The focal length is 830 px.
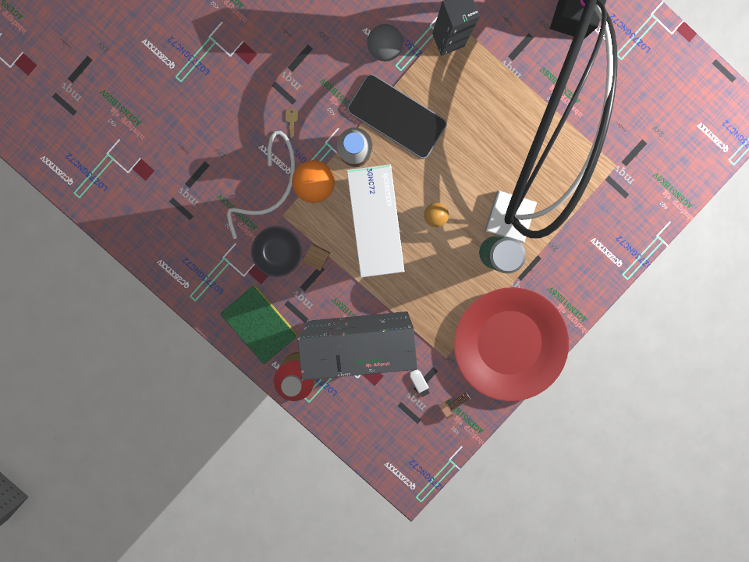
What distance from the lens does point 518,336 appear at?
1359mm

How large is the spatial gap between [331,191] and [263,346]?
273 millimetres

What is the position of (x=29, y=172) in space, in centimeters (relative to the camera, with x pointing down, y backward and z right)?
(-17.6, -134.7, -55.9)

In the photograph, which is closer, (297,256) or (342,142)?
(342,142)

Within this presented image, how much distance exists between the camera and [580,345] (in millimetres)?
2265

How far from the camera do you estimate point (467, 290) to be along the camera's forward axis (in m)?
1.36

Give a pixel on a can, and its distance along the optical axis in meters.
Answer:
(502, 254), 1.219 meters

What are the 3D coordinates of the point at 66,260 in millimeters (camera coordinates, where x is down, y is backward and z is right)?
(-56, -2248, -832)

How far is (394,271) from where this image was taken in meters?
1.14

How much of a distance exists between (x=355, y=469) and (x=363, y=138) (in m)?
0.55

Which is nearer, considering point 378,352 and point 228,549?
point 378,352

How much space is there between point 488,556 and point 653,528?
1.521 feet

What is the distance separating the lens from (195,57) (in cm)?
133.4

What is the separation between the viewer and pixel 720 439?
2283mm

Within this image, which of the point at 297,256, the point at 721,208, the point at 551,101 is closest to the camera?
the point at 551,101

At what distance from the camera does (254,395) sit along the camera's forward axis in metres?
2.27

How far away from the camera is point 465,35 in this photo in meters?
1.23

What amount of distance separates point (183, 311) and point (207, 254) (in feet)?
0.34
